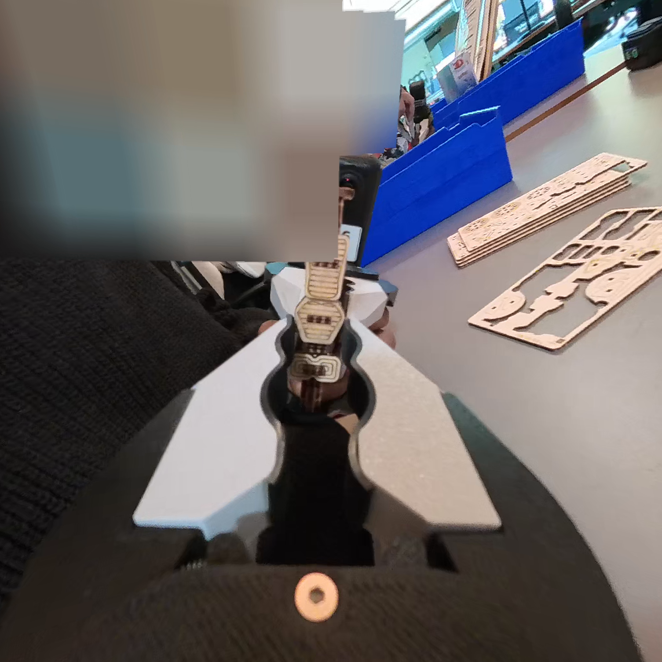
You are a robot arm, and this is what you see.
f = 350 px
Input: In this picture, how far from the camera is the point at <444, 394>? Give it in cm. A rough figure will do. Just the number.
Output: 9
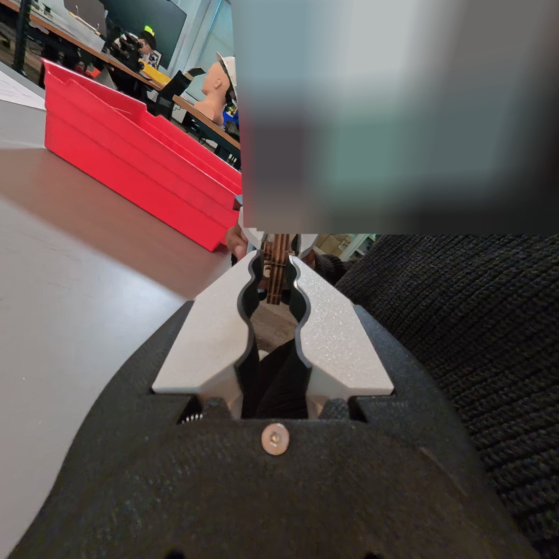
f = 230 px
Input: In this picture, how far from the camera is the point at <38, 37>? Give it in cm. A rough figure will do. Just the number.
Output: 172
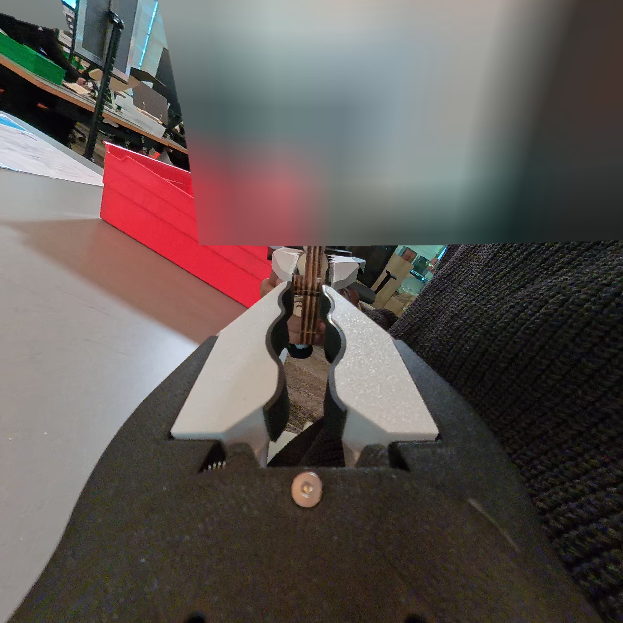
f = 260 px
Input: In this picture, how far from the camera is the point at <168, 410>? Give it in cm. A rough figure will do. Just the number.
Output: 7
